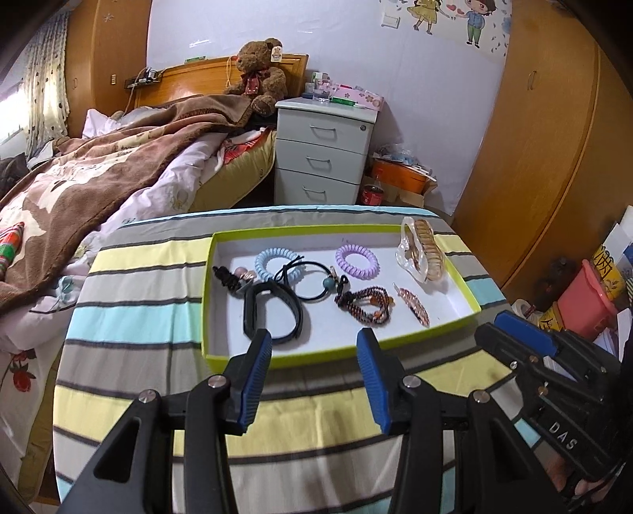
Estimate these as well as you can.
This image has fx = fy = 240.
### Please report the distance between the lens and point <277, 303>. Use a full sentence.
From the lens, point <277, 303> is about 23.7 cm away.

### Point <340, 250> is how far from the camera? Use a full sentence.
Relative to the camera, point <340, 250> sits at a depth of 29.3 cm.

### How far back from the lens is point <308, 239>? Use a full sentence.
Relative to the camera, point <308, 239> sits at a depth of 29.1 cm.

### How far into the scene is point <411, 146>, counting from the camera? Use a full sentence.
In camera coordinates, point <411, 146> has a depth of 116.9 cm.

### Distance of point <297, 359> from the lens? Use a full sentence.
The estimated depth of point <297, 359> from the camera is 17.9 cm.

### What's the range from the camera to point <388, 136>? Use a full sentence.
In camera coordinates, point <388, 136> has a depth of 117.0 cm.

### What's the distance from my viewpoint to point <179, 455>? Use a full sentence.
Point <179, 455> appears at a camera distance of 12.5 cm.

